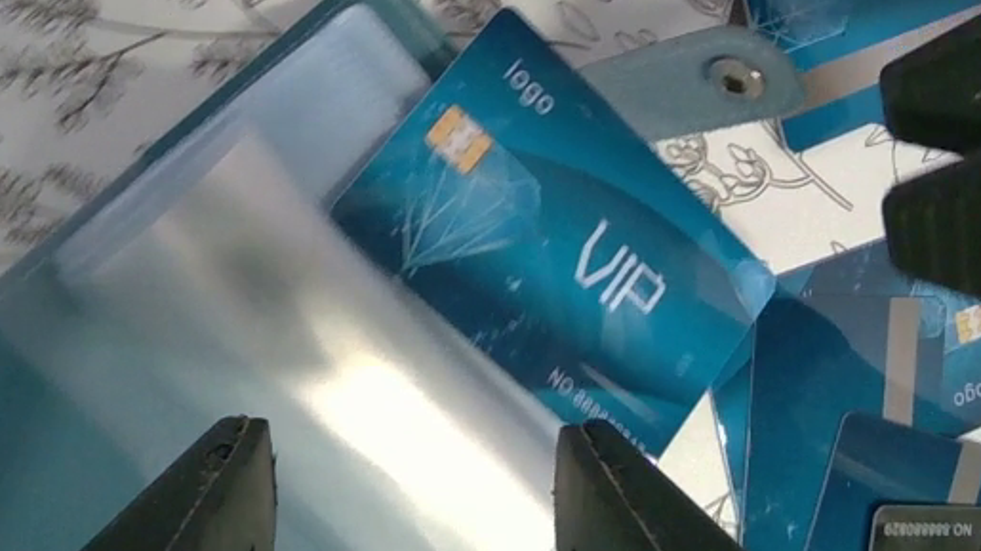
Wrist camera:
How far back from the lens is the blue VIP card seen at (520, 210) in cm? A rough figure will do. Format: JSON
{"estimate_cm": 16}
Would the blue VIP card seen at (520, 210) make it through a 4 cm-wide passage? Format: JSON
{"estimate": false}
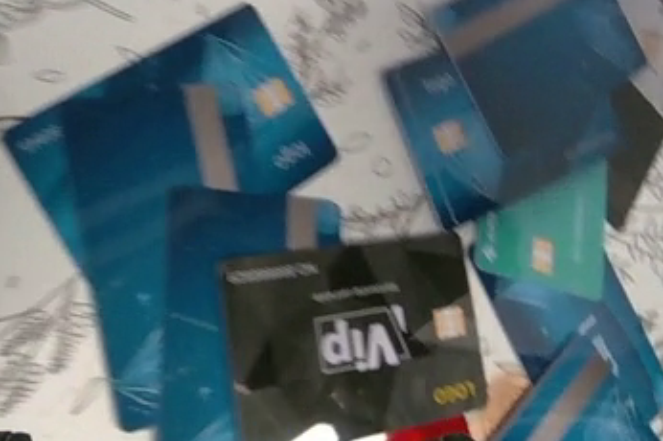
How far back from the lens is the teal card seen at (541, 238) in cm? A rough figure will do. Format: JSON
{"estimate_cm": 27}
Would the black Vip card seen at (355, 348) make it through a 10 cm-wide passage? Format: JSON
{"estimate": true}
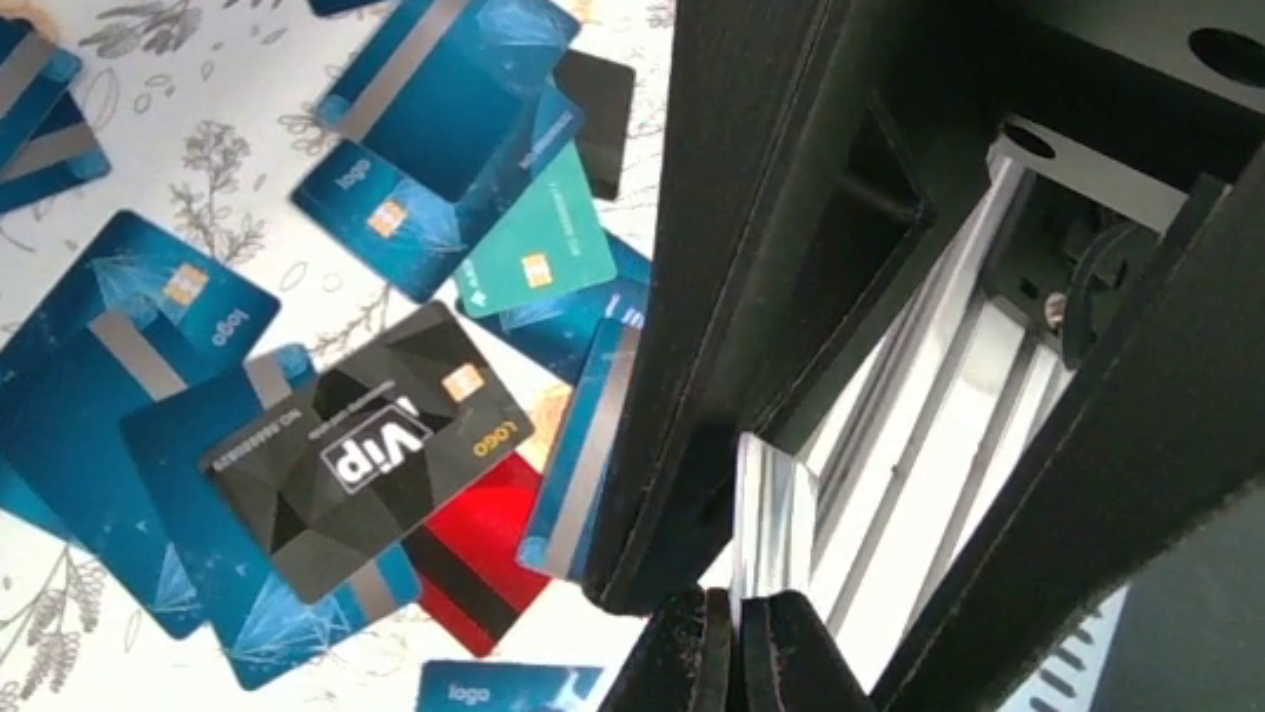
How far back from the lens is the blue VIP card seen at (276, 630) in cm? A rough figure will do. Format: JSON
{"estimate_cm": 29}
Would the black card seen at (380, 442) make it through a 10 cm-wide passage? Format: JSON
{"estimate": true}
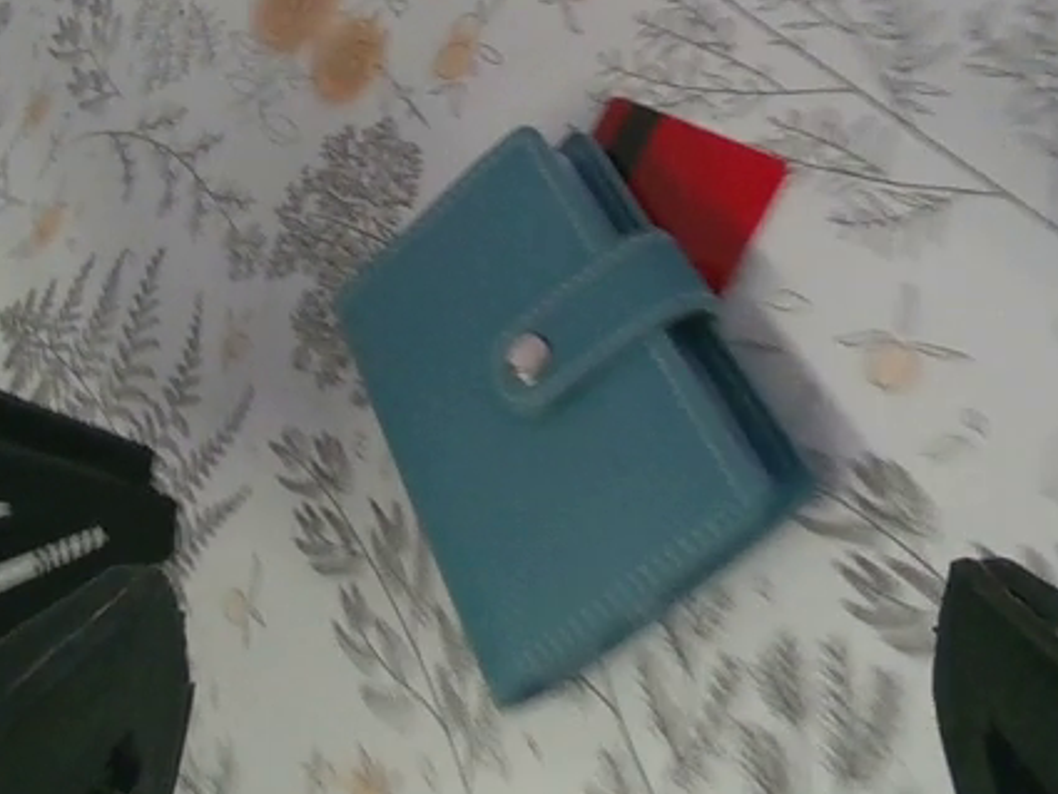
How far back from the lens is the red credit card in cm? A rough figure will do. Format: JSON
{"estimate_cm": 24}
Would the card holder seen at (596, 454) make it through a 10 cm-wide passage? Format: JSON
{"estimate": true}
